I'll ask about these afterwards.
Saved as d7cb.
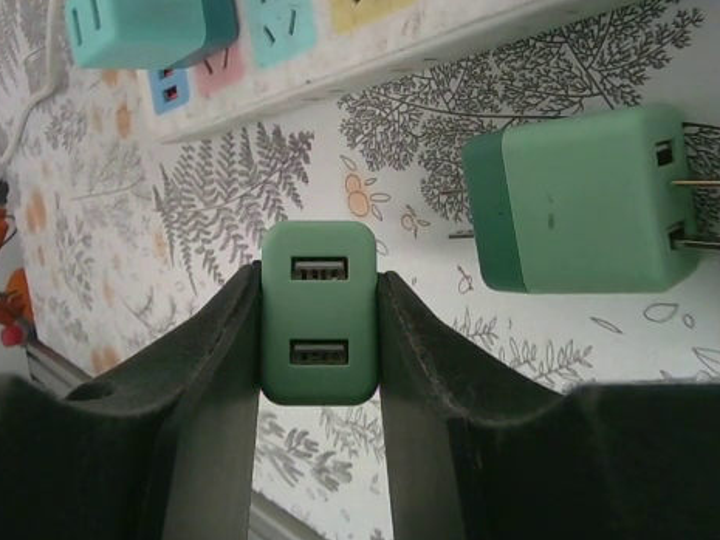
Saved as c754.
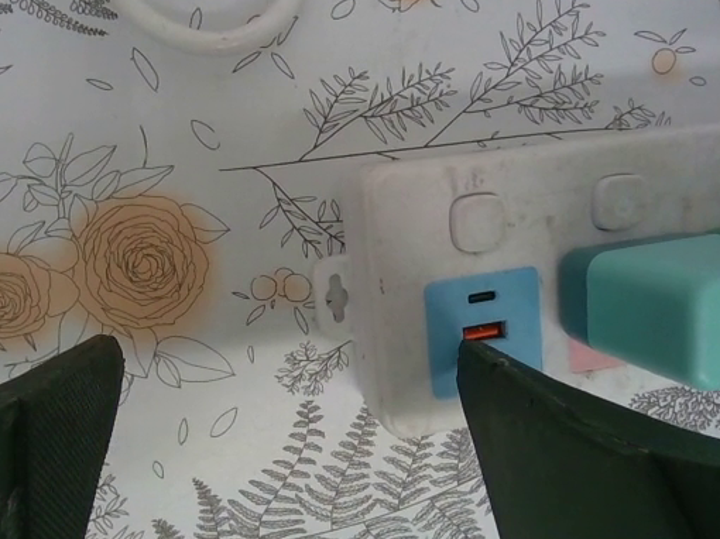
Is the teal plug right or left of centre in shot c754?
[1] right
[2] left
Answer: [1] right
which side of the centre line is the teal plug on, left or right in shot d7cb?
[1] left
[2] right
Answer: [1] left
